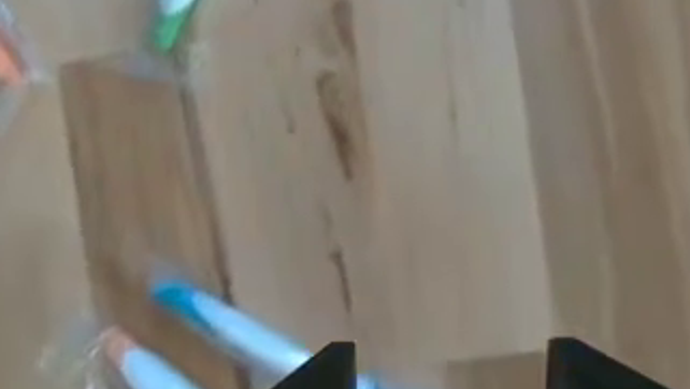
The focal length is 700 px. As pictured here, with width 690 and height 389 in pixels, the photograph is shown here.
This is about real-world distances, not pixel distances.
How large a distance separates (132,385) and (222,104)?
0.085 meters

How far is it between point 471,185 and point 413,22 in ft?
0.158

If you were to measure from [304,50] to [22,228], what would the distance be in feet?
0.320

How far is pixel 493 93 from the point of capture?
0.633ft

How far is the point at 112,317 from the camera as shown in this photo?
20.6 cm

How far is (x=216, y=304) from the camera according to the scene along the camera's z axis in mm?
201

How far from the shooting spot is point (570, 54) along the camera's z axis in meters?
0.191

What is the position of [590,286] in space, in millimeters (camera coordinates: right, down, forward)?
(68, 25, 187)

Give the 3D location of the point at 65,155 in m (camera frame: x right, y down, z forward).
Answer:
(-0.080, -0.011, 0.210)

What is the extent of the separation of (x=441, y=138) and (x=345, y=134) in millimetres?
27

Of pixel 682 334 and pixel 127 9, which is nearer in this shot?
pixel 682 334

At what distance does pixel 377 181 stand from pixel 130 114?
0.074 meters

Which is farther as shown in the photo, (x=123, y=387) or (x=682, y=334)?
(x=123, y=387)

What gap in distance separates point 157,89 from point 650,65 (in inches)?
5.42

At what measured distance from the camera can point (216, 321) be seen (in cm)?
20.1

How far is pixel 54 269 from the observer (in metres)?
0.209

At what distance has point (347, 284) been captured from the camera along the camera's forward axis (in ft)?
0.644

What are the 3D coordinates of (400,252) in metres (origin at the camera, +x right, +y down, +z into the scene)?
(0.016, 0.016, 0.195)

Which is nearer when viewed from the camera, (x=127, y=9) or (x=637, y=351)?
(x=637, y=351)

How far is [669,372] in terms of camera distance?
182mm

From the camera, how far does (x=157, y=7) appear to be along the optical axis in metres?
0.207
